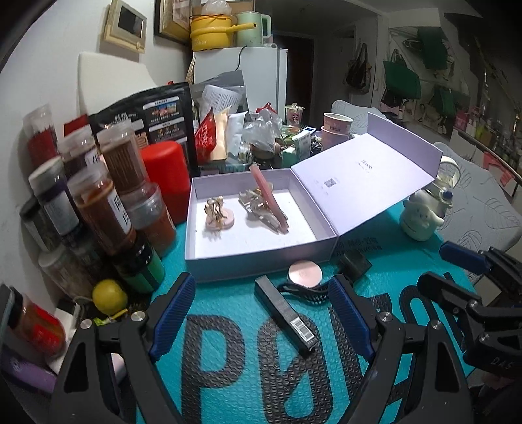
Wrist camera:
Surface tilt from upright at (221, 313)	90 deg
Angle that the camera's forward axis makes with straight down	52 deg
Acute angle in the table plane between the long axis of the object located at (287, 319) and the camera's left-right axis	57 deg
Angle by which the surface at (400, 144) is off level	80 deg
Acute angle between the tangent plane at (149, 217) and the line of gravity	8 deg
